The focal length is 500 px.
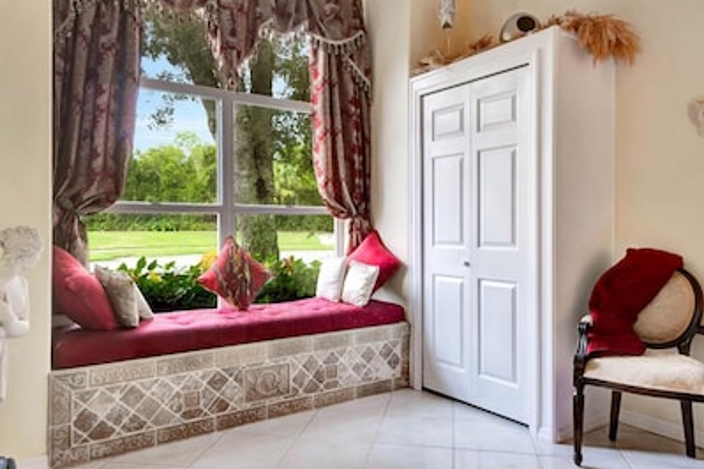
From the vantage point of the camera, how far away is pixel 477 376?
3.16 m

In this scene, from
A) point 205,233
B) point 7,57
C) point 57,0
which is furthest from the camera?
point 205,233

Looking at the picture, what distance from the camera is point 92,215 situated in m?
3.06

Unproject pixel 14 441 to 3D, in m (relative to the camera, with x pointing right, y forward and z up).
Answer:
(-1.55, 2.33, -0.96)

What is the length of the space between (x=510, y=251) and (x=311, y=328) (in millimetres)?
1327

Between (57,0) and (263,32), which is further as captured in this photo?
(263,32)

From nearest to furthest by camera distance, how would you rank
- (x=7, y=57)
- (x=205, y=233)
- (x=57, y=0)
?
(x=7, y=57) → (x=57, y=0) → (x=205, y=233)

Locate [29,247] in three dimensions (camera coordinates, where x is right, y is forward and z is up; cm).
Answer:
(-107, 169, -5)

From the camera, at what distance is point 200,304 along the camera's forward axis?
346cm

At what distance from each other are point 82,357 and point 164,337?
394 millimetres

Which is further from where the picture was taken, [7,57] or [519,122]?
[519,122]

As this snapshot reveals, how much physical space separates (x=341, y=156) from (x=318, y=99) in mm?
452

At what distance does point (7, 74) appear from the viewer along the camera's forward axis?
236cm

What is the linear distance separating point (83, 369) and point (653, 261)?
9.83 feet

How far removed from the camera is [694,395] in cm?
219

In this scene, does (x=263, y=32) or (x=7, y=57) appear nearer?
(x=7, y=57)

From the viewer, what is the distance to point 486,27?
381 cm

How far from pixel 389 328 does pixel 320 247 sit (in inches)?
35.2

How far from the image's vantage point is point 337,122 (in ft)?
12.5

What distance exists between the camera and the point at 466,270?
10.6 ft

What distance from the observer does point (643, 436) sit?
107 inches

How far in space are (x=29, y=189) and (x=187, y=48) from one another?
151cm

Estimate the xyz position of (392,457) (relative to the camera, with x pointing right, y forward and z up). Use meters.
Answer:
(0.21, 2.50, -1.13)
